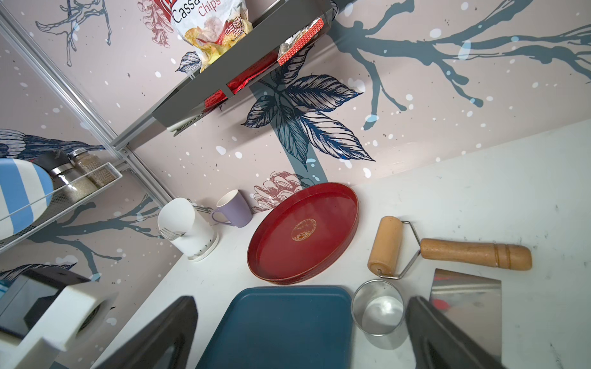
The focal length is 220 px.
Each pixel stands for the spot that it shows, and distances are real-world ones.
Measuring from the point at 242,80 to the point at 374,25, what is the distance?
283 mm

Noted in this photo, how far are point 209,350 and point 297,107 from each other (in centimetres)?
51.8

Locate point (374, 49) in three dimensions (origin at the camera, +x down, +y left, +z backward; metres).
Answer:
(-0.264, -0.166, -0.445)

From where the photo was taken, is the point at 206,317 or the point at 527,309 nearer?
the point at 527,309

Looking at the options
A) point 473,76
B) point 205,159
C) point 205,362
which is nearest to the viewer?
point 205,362

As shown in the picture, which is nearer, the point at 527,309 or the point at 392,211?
the point at 527,309

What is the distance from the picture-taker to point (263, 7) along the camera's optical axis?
451 mm

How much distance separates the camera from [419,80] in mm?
449

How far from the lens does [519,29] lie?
36.8 cm

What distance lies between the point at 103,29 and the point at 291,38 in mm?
590

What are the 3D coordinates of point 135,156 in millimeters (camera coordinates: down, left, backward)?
(-94, 573, -785)

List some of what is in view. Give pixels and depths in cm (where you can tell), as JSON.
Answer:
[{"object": "spatula blade", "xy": [468, 303], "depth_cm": 25.8}, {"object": "ring", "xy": [378, 310]}]

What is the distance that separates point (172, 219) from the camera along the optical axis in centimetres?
69.9

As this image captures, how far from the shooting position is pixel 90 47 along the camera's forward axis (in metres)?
0.611

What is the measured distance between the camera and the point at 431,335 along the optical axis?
0.076m

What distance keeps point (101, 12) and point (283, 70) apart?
0.486m

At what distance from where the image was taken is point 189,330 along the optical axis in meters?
0.095

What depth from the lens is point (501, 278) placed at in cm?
26.0
